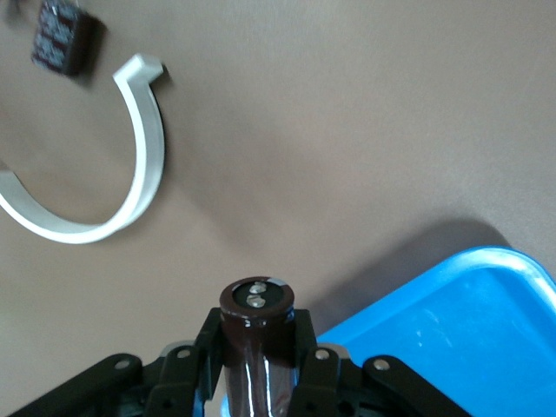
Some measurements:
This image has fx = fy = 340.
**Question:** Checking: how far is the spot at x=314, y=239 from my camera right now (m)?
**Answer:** 0.25m

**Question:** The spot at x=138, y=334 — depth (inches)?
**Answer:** 12in

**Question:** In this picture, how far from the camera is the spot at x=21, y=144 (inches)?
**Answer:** 11in

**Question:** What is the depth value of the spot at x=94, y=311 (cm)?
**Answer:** 32cm

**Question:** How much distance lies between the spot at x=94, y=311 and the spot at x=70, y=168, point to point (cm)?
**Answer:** 14cm

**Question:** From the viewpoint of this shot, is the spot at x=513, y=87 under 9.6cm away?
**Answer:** nope

